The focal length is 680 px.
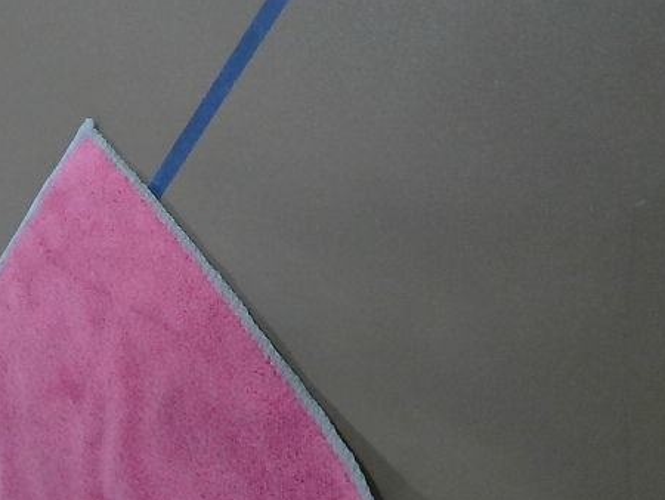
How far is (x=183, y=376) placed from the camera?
30.6 centimetres

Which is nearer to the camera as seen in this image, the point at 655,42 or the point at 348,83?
the point at 655,42

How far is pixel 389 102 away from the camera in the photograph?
10.40 inches

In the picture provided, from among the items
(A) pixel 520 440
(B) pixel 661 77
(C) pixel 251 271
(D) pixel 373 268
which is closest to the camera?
(B) pixel 661 77

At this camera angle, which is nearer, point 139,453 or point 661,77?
point 661,77

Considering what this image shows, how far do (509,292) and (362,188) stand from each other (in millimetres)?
67

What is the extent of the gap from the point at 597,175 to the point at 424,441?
0.368 ft

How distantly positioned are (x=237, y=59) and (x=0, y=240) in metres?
0.182

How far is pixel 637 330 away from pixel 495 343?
4.5 centimetres

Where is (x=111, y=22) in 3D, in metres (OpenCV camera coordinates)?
(-0.113, -0.116, 0.335)

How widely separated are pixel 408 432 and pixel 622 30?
6.23 inches

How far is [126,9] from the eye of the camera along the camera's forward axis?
33.0 cm

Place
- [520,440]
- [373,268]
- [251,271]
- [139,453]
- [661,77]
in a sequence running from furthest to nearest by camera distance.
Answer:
[139,453]
[251,271]
[373,268]
[520,440]
[661,77]

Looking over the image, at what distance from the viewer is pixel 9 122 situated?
14.63 inches

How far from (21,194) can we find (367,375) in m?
0.224

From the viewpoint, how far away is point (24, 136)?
0.365 m

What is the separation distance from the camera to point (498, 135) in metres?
0.245

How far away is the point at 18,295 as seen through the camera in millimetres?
363

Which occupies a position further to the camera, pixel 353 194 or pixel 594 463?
pixel 353 194

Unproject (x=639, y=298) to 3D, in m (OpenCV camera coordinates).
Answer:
(0.097, 0.015, 0.225)

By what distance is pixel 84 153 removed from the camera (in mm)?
339

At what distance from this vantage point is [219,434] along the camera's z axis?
0.296 metres

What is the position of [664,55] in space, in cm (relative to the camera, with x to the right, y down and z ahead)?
(10.5, -6.2, 22.1)
